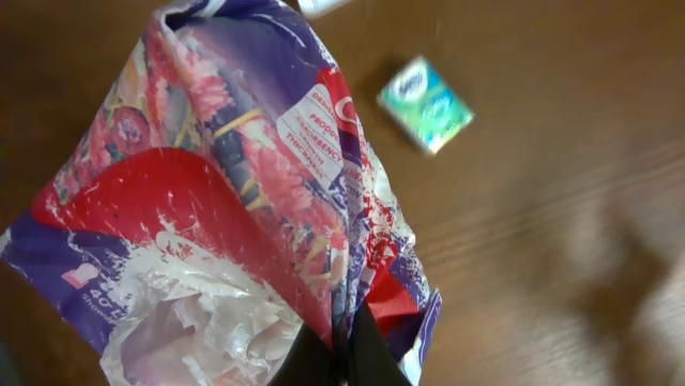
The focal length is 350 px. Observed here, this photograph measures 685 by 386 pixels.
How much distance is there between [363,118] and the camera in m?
0.349

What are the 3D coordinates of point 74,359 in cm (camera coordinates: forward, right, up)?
(35.3, -27.7, -17.0)

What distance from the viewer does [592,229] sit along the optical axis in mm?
355

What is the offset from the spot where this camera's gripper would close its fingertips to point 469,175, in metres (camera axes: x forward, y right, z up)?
(0.257, 0.129, 0.053)

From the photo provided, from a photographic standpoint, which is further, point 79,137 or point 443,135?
point 79,137

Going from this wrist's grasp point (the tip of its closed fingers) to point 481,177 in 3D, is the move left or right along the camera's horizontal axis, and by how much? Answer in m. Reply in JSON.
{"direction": "right", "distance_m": 0.141}

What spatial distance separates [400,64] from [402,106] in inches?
2.29

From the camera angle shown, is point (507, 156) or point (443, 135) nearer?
point (443, 135)

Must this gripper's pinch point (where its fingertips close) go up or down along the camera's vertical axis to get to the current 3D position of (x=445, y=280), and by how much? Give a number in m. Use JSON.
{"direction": "down", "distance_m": 0.054}

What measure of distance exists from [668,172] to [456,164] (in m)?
0.220

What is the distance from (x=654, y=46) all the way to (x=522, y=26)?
13.7cm

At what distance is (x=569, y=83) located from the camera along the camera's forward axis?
1.152 feet

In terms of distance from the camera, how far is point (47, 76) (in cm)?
34.7

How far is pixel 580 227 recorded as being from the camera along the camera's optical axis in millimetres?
355

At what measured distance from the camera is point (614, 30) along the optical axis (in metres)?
0.350

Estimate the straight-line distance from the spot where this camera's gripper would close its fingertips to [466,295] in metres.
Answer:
0.298

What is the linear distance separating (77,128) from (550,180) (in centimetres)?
48.5

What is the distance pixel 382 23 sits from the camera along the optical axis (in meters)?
0.348

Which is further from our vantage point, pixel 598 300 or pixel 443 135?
pixel 598 300

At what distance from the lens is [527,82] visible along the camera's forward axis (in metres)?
0.351

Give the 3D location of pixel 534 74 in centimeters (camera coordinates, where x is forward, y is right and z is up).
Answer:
(35.0, 19.4, 12.1)

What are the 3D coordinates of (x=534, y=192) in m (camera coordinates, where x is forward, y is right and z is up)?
(0.353, 0.195, 0.002)

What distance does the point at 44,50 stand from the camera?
34.7 centimetres

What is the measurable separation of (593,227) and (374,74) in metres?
0.275

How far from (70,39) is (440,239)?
0.425m
